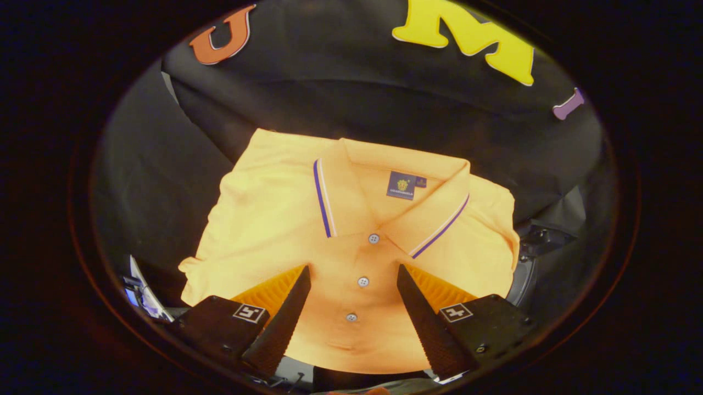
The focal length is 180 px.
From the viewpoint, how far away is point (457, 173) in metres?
0.15

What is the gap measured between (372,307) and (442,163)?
0.16m

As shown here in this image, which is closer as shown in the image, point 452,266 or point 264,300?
point 264,300

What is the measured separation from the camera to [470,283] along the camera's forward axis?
0.413 feet

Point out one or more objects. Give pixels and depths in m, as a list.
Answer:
- folded yellow polo shirt [274, 219]: 0.149 m

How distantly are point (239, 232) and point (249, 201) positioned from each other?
0.04 m

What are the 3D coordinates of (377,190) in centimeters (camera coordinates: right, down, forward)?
(1.9, -1.0, 15.7)

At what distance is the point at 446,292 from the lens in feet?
0.28

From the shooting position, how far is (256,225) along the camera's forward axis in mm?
146

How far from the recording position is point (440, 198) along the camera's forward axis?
5.76 inches

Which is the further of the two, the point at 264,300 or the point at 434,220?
the point at 434,220

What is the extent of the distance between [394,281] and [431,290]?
0.04 metres

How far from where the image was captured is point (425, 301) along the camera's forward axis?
8.0 centimetres

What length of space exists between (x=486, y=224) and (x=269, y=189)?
226 millimetres

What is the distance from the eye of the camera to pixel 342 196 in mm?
153

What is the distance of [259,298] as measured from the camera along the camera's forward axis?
77 mm

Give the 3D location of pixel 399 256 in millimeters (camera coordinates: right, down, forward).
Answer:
(35, 54, 137)
